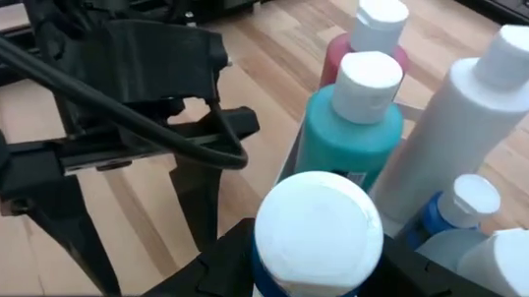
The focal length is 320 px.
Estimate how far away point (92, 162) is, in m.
0.17
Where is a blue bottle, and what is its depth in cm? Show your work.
Position in the image: (354, 118)
Edges: (308, 104), (402, 129)
Span in pixels = √((402 - 308)² + (129 - 104)²) = 97 px
Actual span ≈ 4.7 cm
Distance = focal length × actual span / span in pixels = 320 × 4.7 / 97 = 15.5 cm
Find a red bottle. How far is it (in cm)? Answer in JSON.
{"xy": [382, 14], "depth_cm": 16.7}
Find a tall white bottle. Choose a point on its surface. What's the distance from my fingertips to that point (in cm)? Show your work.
Where the fingertips would meet: at (304, 232), depth ≈ 10.9 cm
Tall white bottle: at (485, 97), depth ≈ 16.7 cm
Forward = object depth - fingertip depth = 16.7 - 10.9 = 5.8 cm
Right of the fingertips ≈ 10.1 cm
Down from the fingertips ≈ -6.0 cm
Distance = √(forward² + right² + down²) = √(5.8² + 10.1² + (-6.0)²) = 13.1 cm
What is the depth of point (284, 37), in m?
0.44
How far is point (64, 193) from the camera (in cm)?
15.5
